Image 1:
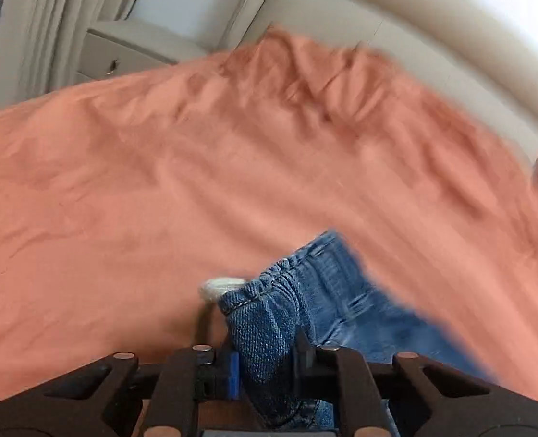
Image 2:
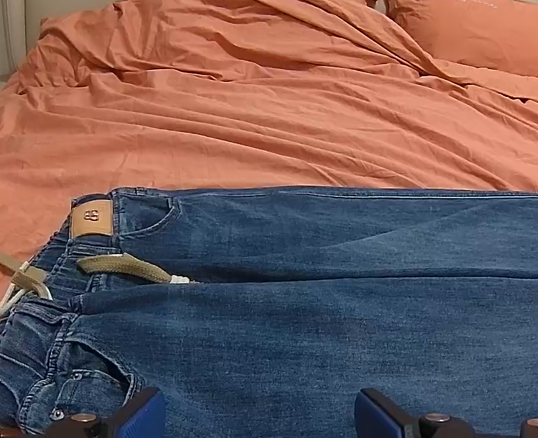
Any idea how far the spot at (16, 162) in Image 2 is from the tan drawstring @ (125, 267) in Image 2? 0.35 m
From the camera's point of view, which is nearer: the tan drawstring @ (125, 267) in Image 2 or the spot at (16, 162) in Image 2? the tan drawstring @ (125, 267) in Image 2
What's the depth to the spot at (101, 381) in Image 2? 0.29 m
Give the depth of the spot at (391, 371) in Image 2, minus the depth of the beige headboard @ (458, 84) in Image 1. -0.64 m
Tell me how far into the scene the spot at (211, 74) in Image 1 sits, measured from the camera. 0.64 m
